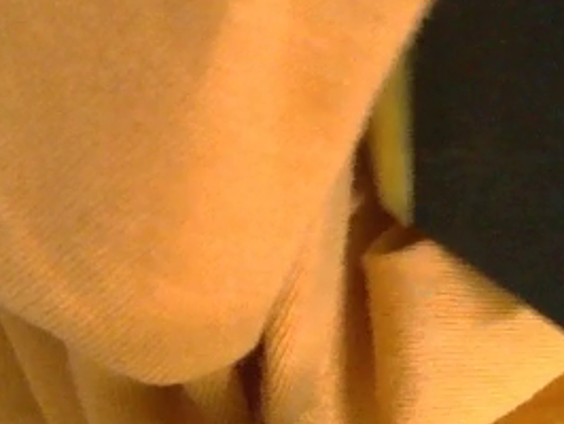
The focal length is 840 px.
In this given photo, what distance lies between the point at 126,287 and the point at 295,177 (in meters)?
0.019

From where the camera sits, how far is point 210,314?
8.0 centimetres

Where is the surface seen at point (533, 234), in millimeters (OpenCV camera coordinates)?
(27, 2, 91)

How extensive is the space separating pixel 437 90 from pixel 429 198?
0.013m

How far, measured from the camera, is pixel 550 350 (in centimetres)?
10.9

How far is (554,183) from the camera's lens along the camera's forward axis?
8.7cm

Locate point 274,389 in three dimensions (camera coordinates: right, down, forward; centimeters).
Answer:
(-0.1, 1.9, 8.9)

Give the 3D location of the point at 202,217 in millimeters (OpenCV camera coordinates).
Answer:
(-7, 0, 77)

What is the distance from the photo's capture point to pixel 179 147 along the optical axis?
2.95 inches

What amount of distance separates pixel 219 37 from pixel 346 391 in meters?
0.051

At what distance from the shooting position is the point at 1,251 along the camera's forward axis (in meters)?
0.079

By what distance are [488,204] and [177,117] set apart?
0.127ft

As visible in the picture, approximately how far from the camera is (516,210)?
0.300 feet

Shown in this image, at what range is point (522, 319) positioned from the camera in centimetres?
10.6

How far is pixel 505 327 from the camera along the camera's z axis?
105 mm

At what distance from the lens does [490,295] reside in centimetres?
10.3
